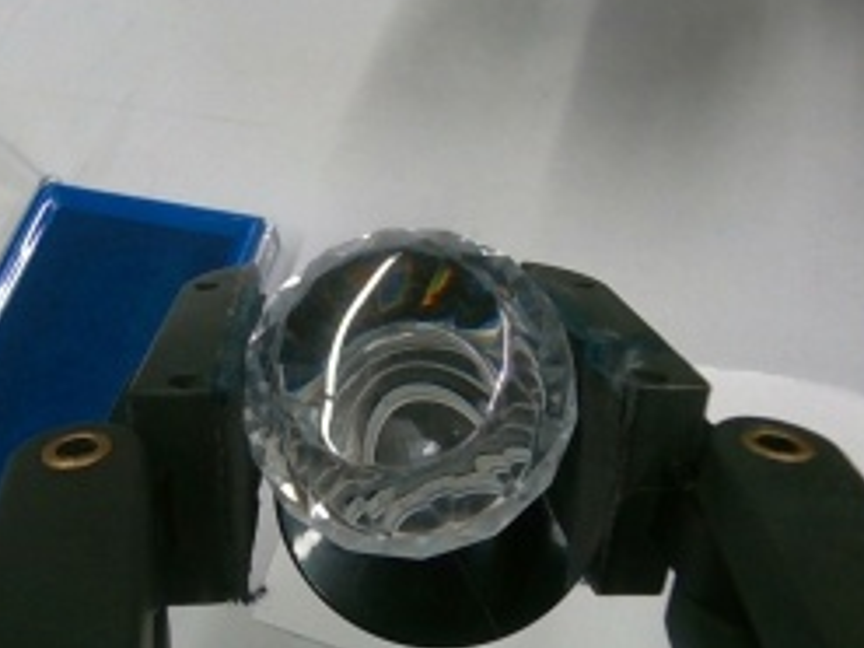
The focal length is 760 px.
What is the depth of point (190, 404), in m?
0.080
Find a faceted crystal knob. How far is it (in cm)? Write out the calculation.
Pixel: (407, 355)
Edge pixels: (411, 232), (411, 555)
Span in the image = 555 - 232 = 323 px
Real span ≈ 4.1 cm
Distance from the camera = focal length · real span / span in the image = 760 · 4.1 / 323 = 9.6 cm
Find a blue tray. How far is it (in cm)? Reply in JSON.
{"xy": [106, 250], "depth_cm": 24.9}
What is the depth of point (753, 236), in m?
0.238
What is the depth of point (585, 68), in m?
0.276
